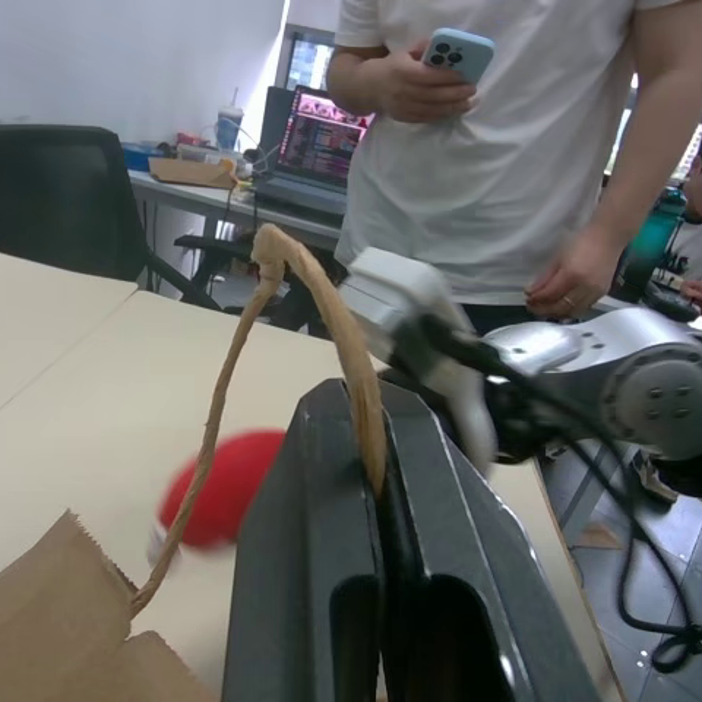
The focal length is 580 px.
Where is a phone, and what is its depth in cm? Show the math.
Position in the image: (455, 50)
Edge pixels: (430, 39), (487, 65)
Size in the image = sqrt((487 - 430)**2 + (65 - 39)**2) = 63 px
Physical size ~ 7.9 cm
Depth = focal length * physical size / size in the image = 580 * 7.9 / 63 = 72.7 cm
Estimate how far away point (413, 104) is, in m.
0.77
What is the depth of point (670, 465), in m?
0.31
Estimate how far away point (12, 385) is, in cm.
49.8
